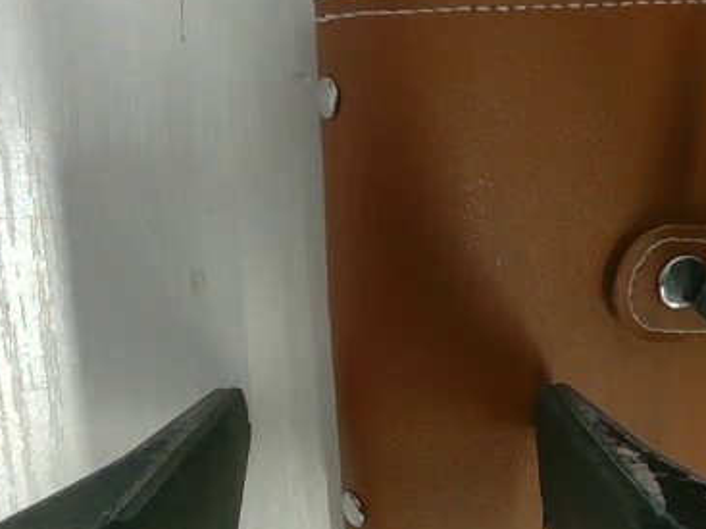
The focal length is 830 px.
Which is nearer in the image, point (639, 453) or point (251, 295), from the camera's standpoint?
point (639, 453)

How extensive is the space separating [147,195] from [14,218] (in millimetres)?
21

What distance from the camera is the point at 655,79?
5.45 inches

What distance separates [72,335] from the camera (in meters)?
0.145

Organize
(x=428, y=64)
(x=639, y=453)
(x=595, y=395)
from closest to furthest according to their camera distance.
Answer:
(x=639, y=453) < (x=428, y=64) < (x=595, y=395)

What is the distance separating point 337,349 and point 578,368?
0.145ft

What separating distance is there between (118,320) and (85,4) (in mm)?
52

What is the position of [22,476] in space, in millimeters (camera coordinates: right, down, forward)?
(-58, 37, 148)

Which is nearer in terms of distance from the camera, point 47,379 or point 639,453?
point 639,453

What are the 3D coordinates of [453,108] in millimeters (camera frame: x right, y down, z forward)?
(16, -25, 133)

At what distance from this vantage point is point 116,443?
150 millimetres

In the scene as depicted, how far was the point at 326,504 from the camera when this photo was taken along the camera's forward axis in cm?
16.0

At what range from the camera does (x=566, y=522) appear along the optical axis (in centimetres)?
11.8

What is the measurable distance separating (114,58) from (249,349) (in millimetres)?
54

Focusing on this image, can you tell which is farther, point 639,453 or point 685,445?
point 685,445

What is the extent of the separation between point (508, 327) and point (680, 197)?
0.126ft

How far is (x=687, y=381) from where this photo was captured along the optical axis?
6.10 inches

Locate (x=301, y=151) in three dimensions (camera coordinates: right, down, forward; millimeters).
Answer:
(-9, -20, 146)

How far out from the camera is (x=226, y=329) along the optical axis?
150 millimetres

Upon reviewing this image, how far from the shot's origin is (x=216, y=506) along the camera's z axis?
12.0 cm

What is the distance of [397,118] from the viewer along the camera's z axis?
0.433ft

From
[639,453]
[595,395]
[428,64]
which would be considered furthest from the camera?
[595,395]

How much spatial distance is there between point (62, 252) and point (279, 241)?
0.119 feet
